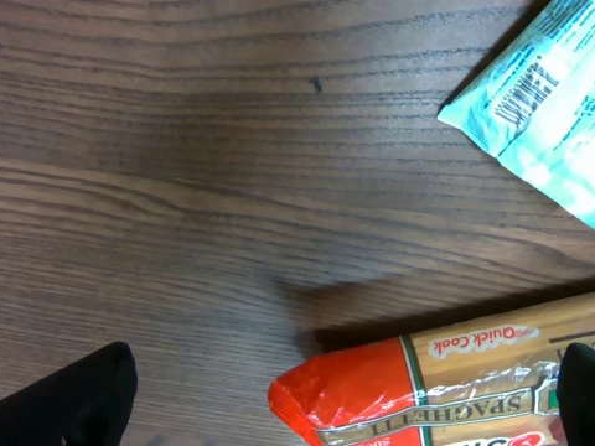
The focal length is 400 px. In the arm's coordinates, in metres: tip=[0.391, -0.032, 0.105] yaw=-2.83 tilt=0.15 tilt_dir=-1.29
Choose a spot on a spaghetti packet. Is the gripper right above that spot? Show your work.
Spaghetti packet: at (450, 385)
Going straight down, the gripper lands at: (337, 223)
Offset right in the image ~ 0.051 m
Offset up in the image ~ -0.063 m
Image right, in the arm's axes = (cos(yaw), sin(yaw)) = (cos(-2.83), sin(-2.83)) = (-0.952, -0.307)
Image up, in the arm's axes = (-sin(yaw), cos(yaw)) = (0.307, -0.952)
Move = offset right * image right + offset up * image up = 0.051 * (-0.952, -0.307) + (-0.063) * (0.307, -0.952) = (-0.068, 0.044) m
Goal = tip + move = (0.391, -0.032) + (-0.068, 0.044) = (0.323, 0.012) m
Distance to move = sqrt((-0.068)**2 + 0.044**2) = 0.081 m
Lined up (within 0.02 m)? 0.081 >= 0.02, so no
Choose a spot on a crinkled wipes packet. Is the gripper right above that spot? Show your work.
Crinkled wipes packet: at (565, 109)
Going straight down, the gripper lands at: (337, 223)
Offset right in the image ~ 0.090 m
Offset up in the image ~ 0.057 m
Image right, in the arm's axes = (cos(yaw), sin(yaw)) = (cos(-2.83), sin(-2.83)) = (-0.952, -0.307)
Image up, in the arm's axes = (-sin(yaw), cos(yaw)) = (0.307, -0.952)
Move = offset right * image right + offset up * image up = 0.090 * (-0.952, -0.307) + 0.057 * (0.307, -0.952) = (-0.068, -0.082) m
Goal = tip + move = (0.391, -0.032) + (-0.068, -0.082) = (0.323, -0.114) m
Distance to move = sqrt((-0.068)**2 + (-0.082)**2) = 0.107 m
Lined up (within 0.02 m)? 0.107 >= 0.02, so no
